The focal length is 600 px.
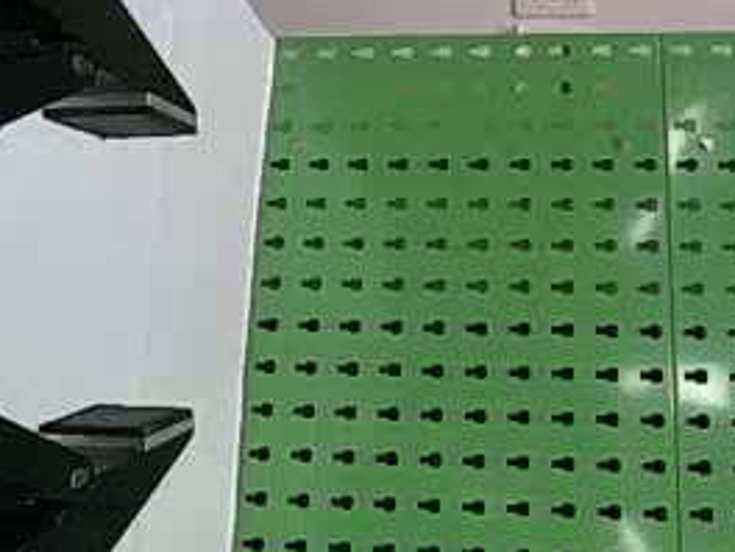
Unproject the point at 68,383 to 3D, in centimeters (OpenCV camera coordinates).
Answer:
(-21.3, 7.7, 46.5)

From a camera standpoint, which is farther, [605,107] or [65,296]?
[605,107]

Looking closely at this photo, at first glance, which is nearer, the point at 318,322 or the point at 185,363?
the point at 185,363

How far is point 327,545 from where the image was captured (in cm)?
68.8

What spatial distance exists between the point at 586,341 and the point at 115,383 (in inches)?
18.71

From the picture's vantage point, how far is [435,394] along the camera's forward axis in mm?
690

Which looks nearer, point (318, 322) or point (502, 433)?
point (502, 433)

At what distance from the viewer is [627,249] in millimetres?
672

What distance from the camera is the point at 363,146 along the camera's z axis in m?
0.76

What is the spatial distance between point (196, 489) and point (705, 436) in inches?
21.54

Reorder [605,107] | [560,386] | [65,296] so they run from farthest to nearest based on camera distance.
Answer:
[605,107] → [560,386] → [65,296]

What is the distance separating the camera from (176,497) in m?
0.60

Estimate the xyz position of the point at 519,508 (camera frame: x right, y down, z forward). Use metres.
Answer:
(0.173, 0.264, 0.667)

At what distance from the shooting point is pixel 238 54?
72.3 cm

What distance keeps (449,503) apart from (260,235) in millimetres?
388

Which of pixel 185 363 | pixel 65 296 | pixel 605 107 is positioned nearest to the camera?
pixel 65 296

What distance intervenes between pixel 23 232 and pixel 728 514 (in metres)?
0.70

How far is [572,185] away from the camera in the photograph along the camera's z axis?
69.7 cm

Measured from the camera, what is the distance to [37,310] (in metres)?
0.44

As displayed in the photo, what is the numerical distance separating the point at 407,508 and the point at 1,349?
439 millimetres

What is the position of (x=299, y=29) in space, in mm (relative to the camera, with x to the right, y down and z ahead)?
(-107, -399, 990)

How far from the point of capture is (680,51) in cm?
69.7

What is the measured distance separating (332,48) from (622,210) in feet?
1.39
